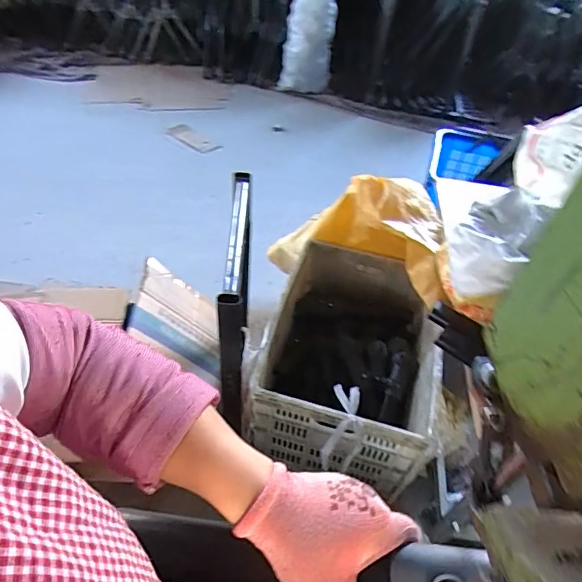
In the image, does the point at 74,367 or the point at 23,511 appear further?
the point at 74,367

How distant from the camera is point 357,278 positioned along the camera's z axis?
1.609 metres

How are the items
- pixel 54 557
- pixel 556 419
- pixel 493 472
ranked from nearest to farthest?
pixel 556 419 < pixel 54 557 < pixel 493 472

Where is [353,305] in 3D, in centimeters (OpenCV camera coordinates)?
(23.1, 5.2, 166.3)

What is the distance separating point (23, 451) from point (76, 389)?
0.344ft

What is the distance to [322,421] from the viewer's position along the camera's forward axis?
1.127 metres

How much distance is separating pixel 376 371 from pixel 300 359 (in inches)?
10.09

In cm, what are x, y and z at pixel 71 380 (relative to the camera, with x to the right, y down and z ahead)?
(-15.4, 6.3, 31.4)

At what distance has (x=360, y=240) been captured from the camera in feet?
4.880

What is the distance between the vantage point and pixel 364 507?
1.017ft

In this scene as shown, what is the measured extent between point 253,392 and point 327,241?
2.088ft

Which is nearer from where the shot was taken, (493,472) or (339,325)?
(493,472)

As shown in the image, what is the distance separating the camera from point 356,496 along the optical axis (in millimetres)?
317

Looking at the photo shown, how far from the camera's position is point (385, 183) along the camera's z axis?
4.378 ft

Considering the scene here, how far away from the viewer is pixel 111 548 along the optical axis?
0.235 meters

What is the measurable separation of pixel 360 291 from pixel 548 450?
4.809 ft

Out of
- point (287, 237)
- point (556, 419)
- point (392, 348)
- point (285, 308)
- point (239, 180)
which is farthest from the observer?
point (287, 237)

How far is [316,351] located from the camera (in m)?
1.524

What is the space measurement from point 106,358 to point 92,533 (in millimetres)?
128

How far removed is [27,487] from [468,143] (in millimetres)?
2203

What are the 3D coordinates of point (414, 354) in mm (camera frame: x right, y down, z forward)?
(396, 203, 1436)

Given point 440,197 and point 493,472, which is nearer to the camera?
point 493,472

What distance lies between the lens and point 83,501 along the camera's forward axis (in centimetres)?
23.5
